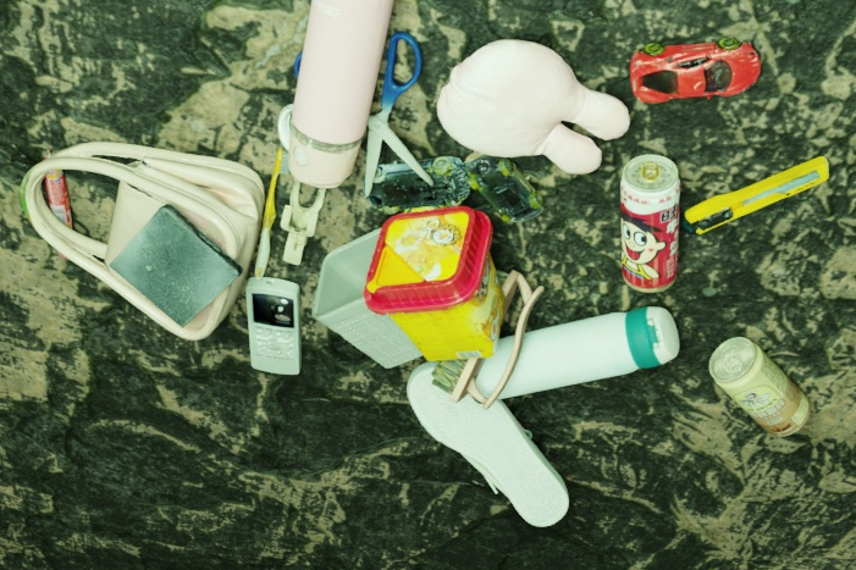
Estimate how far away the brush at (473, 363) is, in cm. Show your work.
Edge pixels: (521, 273), (456, 402)
Real size parallel to the image plane: about 14.8 cm
Size in pixels = sqrt((521 - 456)^2 + (402 - 273)^2) = 144 px
Focal length: about 1120 px
Distance = focal length * real size / size in pixels = 1120 * 14.8 / 144 = 115.1 cm
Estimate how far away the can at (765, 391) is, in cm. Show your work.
Edge pixels: (718, 346), (801, 427)
Real size parallel to the image plane: about 12.3 cm
Size in pixels = sqrt((801 - 718)^2 + (427 - 346)^2) = 116 px
Distance = focal length * real size / size in pixels = 1120 * 12.3 / 116 = 118.8 cm
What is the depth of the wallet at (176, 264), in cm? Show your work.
Edge pixels: (137, 233), (214, 300)
Real size parallel to the image plane: about 9.7 cm
Size in pixels = sqrt((214 - 137)^2 + (300 - 233)^2) = 102 px
Distance = focal length * real size / size in pixels = 1120 * 9.7 / 102 = 106.5 cm
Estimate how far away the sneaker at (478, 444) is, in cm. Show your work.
Edge pixels: (412, 371), (568, 511)
Real size parallel to the image plane: about 24.4 cm
Size in pixels = sqrt((568 - 412)^2 + (511 - 371)^2) = 210 px
Distance = focal length * real size / size in pixels = 1120 * 24.4 / 210 = 130.1 cm
